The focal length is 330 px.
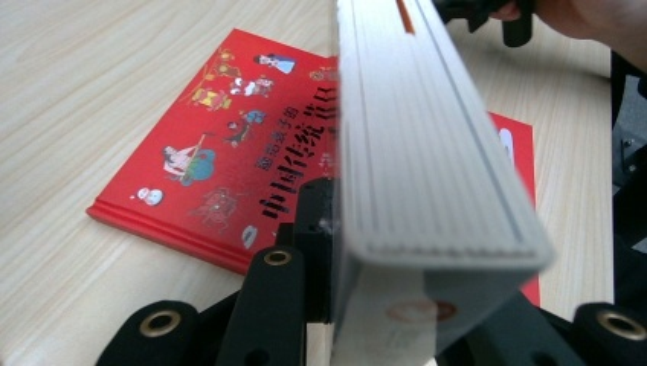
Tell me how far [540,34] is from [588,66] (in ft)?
0.184

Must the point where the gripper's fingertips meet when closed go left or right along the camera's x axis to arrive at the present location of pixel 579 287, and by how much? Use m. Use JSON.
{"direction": "right", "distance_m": 0.145}

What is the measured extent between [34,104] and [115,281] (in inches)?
5.49

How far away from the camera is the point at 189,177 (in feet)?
0.620

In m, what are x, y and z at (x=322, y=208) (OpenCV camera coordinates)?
(0.000, 0.007, 0.093)

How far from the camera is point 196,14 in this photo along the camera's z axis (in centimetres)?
28.4

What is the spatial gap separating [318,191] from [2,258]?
0.570 feet

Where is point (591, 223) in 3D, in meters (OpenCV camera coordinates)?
(0.184, 0.028, 0.226)

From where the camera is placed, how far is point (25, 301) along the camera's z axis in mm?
156

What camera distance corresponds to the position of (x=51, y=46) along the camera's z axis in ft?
0.794

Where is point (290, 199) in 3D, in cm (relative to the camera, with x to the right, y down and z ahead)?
(-1.9, 0.9, 19.1)

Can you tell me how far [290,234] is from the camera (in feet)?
0.300

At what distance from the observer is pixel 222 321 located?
69 mm

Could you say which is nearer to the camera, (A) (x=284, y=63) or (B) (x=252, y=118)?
(B) (x=252, y=118)

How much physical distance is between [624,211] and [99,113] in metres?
0.587

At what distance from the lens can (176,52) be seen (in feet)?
0.842

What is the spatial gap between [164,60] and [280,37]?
0.096 m

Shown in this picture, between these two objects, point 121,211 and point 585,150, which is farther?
point 585,150

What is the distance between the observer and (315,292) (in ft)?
0.280

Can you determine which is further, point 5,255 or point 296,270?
point 5,255

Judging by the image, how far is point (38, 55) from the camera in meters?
0.236

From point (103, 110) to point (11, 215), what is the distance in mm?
81

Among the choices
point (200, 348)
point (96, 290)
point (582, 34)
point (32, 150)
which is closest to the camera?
point (200, 348)

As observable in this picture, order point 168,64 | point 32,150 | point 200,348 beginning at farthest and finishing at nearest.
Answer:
point 168,64 → point 32,150 → point 200,348

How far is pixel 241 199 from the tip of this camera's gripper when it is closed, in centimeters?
9.2

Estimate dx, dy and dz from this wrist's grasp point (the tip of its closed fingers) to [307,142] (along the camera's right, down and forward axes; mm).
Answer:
(-20, -34, 100)

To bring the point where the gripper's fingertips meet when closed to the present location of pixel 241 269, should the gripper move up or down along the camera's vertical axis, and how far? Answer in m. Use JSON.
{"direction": "down", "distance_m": 0.036}
